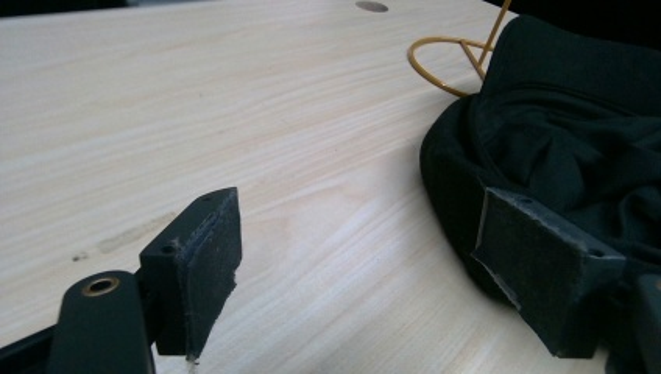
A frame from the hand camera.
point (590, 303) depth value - 6.5 cm
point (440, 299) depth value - 17.7 cm
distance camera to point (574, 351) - 6.8 cm
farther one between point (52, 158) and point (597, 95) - Point (597, 95)
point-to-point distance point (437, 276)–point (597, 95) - 24.6 cm
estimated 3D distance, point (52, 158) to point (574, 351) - 26.9 cm
